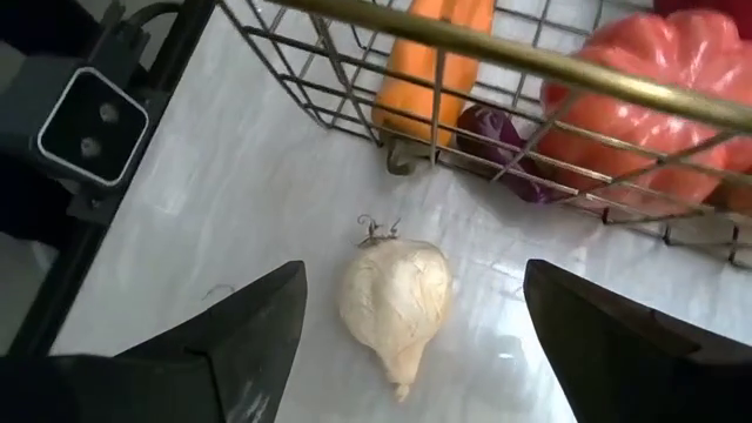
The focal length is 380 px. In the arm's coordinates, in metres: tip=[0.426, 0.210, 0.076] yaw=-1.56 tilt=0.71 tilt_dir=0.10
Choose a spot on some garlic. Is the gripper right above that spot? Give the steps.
Garlic: pixel (395, 297)
Going straight down, the gripper lands at: (412, 291)
Error right in the image: about -0.006 m
Error up in the image: about -0.002 m
Image right, in the arm's axes = (cos(yaw), sin(yaw)) = (cos(-1.56), sin(-1.56)) = (0.011, -1.000)
Image up, in the arm's axes = (-sin(yaw), cos(yaw)) = (1.000, 0.011)
Move = error right * image right + error up * image up = -0.006 * (0.011, -1.000) + (-0.002) * (1.000, 0.011) = (-0.002, 0.006) m
Goal = tip + move = (0.426, 0.210) + (-0.002, 0.006) = (0.424, 0.216) m
Length of the move = sqrt((-0.002)^2 + 0.006^2) = 0.006 m
Lined up (within 0.02 m)? 0.006 < 0.02, so yes
